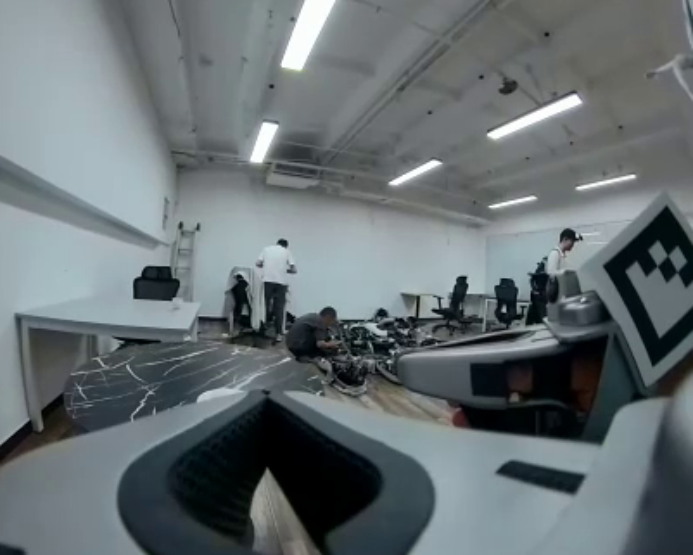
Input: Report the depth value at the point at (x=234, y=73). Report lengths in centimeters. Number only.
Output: 227.5
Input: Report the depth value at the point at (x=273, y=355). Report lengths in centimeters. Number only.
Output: 103.9
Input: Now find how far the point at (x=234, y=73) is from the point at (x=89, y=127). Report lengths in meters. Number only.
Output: 1.915
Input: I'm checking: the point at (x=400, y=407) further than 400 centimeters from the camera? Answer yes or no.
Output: no
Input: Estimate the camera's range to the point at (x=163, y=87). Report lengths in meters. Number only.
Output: 1.979
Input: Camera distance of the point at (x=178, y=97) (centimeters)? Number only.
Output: 223.3
